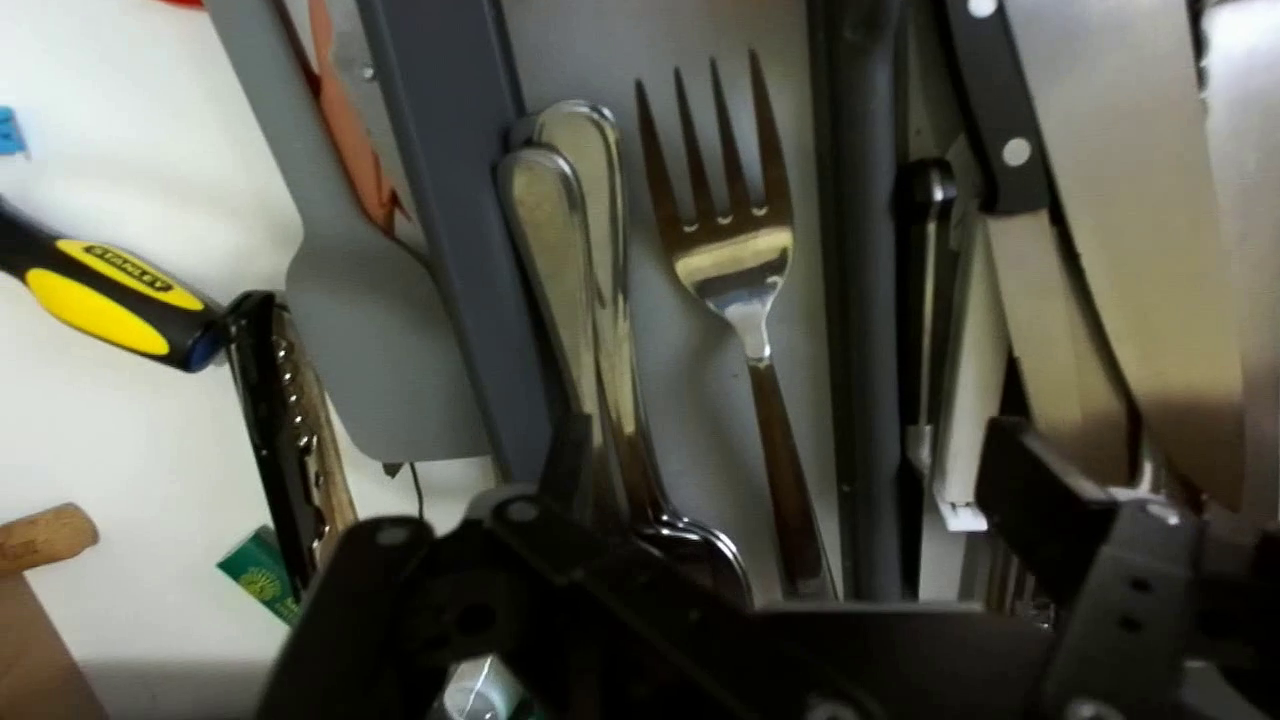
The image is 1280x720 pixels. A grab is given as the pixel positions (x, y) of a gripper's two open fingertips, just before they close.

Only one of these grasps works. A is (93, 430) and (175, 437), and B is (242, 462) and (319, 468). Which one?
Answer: B

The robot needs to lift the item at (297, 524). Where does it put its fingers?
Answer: [[236, 451], [319, 456]]

